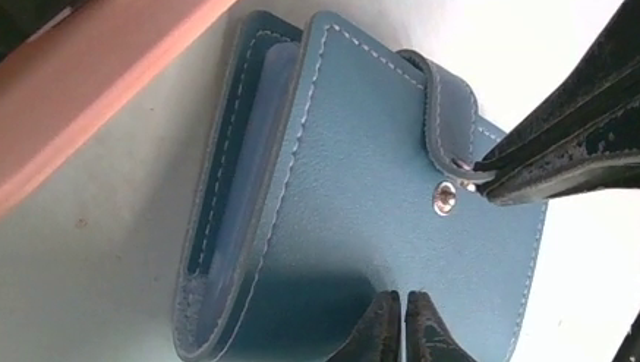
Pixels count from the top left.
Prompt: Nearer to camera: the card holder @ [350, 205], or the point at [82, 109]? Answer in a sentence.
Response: The point at [82, 109] is nearer.

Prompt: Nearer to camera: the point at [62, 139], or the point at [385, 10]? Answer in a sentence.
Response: The point at [62, 139] is nearer.

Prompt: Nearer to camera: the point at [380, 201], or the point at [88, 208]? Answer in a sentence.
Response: The point at [88, 208] is nearer.

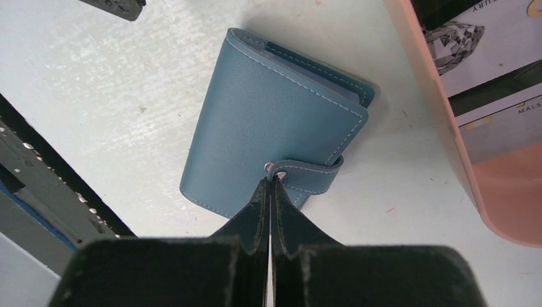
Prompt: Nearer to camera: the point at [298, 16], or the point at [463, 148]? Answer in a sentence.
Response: The point at [463, 148] is nearer.

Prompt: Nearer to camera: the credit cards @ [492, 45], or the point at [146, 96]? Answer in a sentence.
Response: The credit cards @ [492, 45] is nearer.

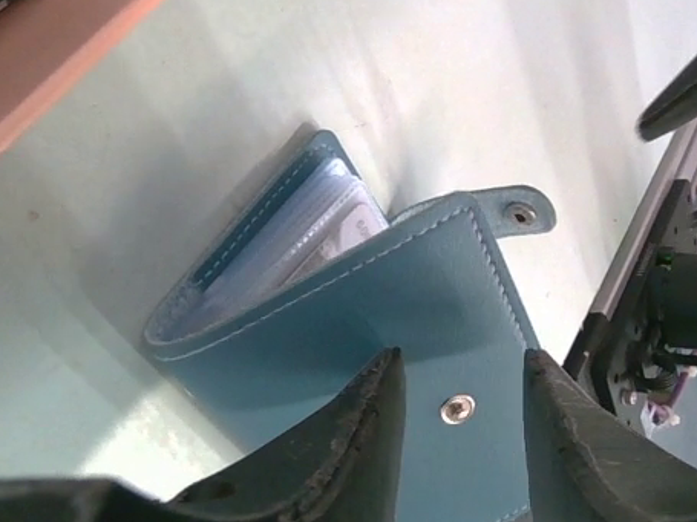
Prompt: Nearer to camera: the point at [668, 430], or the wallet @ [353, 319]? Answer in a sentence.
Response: The wallet @ [353, 319] is nearer.

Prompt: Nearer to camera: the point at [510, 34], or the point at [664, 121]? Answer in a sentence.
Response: The point at [664, 121] is nearer.

